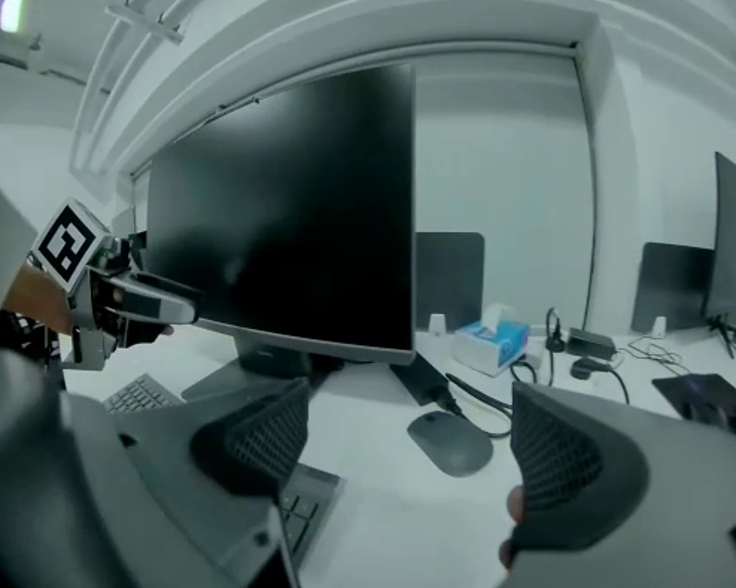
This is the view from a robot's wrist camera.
Which is the more faraway one, the surface at (441, 365) or the surface at (552, 410)?
A) the surface at (552, 410)
B) the surface at (441, 365)
B
Would you say the surface at (461, 216) or the surface at (265, 201) is farther from the camera?
A) the surface at (461, 216)
B) the surface at (265, 201)
A
Tell me how far into the scene the surface at (604, 149) sits, measured from the camera.
A) 32.7 in
B) 15.3 in
B
